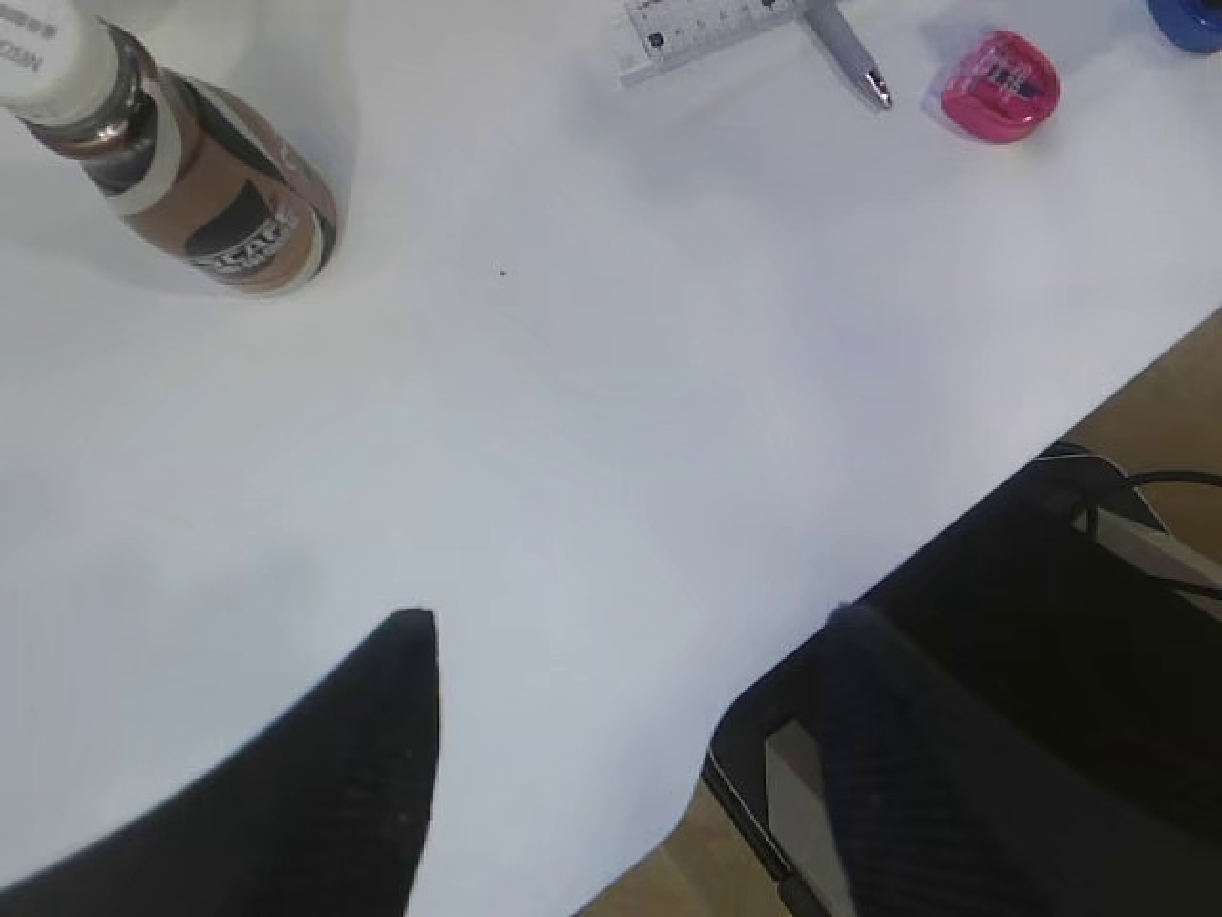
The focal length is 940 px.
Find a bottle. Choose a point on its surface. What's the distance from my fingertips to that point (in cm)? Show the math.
Where the fingertips would meet: at (630, 675), depth ≈ 12.0 cm
Bottle: at (184, 161), depth ≈ 27.9 cm
Forward = object depth - fingertip depth = 27.9 - 12.0 = 15.9 cm
Right of the fingertips ≈ -12.8 cm
Down from the fingertips ≈ -11.0 cm
Distance = √(forward² + right² + down²) = √(15.9² + (-12.8)² + (-11.0)²) = 23.2 cm
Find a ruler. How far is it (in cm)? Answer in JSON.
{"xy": [663, 37], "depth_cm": 39.7}
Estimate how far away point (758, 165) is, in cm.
39.3
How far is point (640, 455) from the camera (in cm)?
38.4
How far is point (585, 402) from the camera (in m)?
0.385
